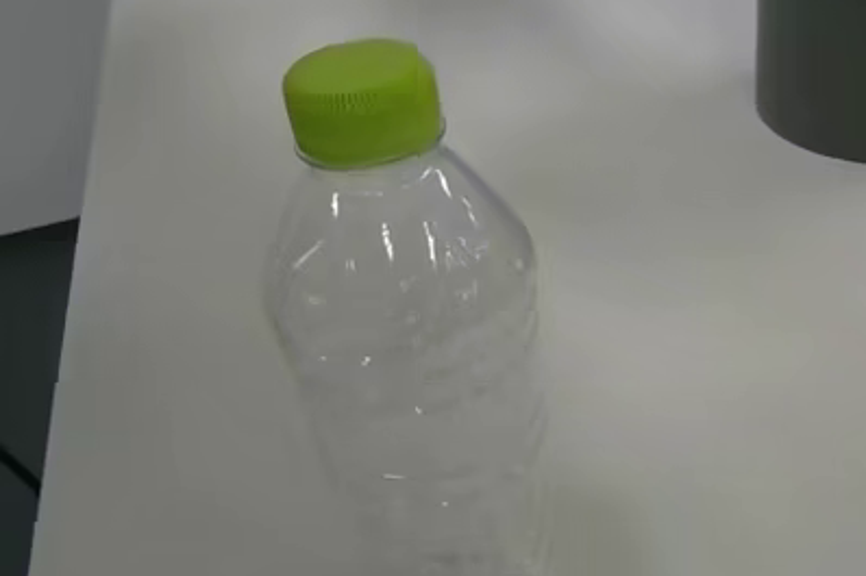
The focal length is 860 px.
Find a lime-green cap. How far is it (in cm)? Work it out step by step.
Position in the image: (357, 105)
Edge pixels: (290, 117), (435, 88)
Size in the image = sqrt((435 - 290)^2 + (117 - 88)^2) = 148 px
Actual size: about 2.9 cm
Distance = focal length * actual size / size in the image = 860 * 2.9 / 148 = 16.9 cm
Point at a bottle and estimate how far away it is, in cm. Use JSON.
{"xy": [407, 318], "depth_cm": 18.1}
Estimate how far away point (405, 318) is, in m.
0.181
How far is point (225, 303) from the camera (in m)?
0.448
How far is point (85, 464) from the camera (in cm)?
36.6
